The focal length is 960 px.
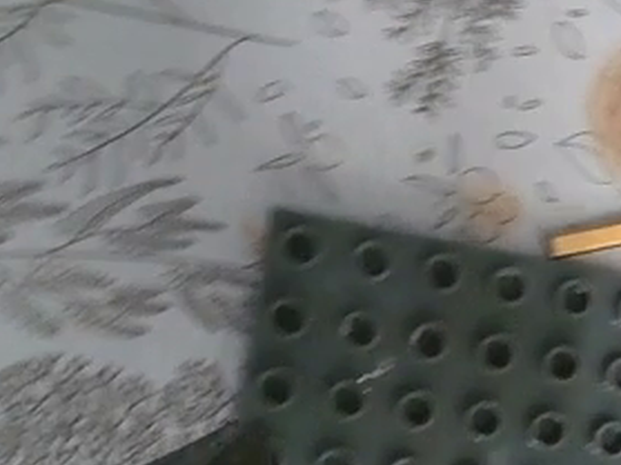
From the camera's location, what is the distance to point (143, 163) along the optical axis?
9.09 inches

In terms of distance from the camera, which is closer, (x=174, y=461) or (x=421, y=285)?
(x=174, y=461)

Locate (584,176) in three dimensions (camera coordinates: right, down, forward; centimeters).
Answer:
(6.7, -1.4, 23.0)

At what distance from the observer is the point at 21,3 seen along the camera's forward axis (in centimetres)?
23.1

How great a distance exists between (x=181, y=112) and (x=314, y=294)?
1.98 inches

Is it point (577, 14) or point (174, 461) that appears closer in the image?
point (174, 461)

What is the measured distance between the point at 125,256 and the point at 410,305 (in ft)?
0.212

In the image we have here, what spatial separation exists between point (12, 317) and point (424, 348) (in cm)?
9.1

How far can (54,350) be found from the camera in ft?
0.758

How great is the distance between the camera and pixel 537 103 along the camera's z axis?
0.230 m

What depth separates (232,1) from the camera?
0.757 feet

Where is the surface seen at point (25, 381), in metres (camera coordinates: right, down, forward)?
(-0.062, 0.034, 0.231)

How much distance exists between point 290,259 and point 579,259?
7.0cm

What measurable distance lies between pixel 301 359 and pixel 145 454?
4.3 centimetres

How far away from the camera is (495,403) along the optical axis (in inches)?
8.69

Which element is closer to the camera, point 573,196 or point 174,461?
point 174,461

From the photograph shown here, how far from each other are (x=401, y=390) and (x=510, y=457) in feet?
0.103

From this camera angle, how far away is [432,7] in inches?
9.07

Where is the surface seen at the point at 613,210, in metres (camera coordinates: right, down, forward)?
(0.075, -0.006, 0.230)

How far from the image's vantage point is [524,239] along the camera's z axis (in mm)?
231

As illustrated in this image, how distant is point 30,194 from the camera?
0.231 m
